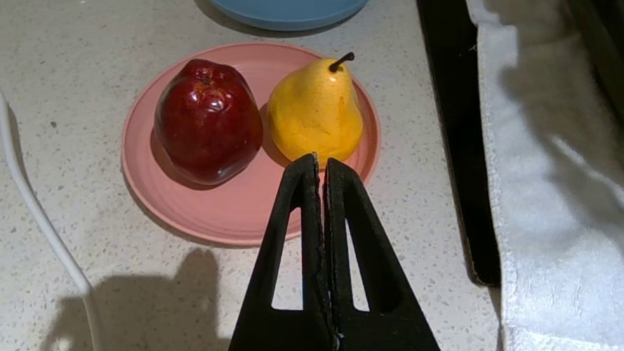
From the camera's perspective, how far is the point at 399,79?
1.303 ft

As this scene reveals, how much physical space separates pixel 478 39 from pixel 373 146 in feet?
0.548

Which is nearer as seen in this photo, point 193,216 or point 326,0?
point 193,216

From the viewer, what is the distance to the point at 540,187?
1.111 ft

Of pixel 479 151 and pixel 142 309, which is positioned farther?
pixel 479 151

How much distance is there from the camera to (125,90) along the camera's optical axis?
0.359m

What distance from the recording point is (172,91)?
258 mm

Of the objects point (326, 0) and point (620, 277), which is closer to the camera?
point (620, 277)

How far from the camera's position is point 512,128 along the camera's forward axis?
36.8 cm

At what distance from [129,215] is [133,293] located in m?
0.056

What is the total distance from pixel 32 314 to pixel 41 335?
0.015 metres

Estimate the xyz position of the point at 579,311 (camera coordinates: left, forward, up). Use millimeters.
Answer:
(-161, 285, -83)

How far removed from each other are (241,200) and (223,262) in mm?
45

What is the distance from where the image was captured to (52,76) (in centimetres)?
36.0

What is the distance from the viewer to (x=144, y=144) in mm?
315

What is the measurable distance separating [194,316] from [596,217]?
0.914 ft

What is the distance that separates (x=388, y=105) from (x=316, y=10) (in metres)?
0.127

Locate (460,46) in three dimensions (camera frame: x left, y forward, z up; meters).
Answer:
(-0.131, 0.422, 0.114)

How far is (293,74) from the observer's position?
291mm

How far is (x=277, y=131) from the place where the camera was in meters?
0.299

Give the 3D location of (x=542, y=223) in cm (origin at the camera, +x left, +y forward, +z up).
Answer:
(-15.5, 32.1, -3.3)
